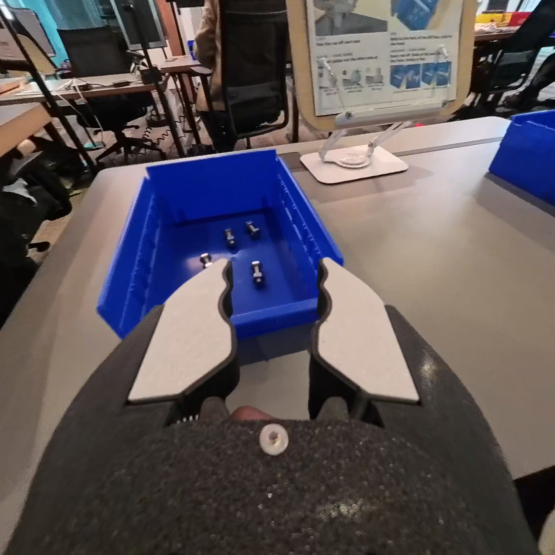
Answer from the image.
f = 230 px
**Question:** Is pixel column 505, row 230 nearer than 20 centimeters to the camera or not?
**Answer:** nope

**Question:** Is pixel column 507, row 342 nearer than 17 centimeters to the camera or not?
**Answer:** nope

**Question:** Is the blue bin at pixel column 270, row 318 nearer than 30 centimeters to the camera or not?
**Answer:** yep

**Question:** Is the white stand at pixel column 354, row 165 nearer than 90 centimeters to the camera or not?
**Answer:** yep

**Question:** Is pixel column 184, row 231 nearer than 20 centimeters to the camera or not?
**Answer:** nope

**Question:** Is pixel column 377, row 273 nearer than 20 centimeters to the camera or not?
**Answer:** nope

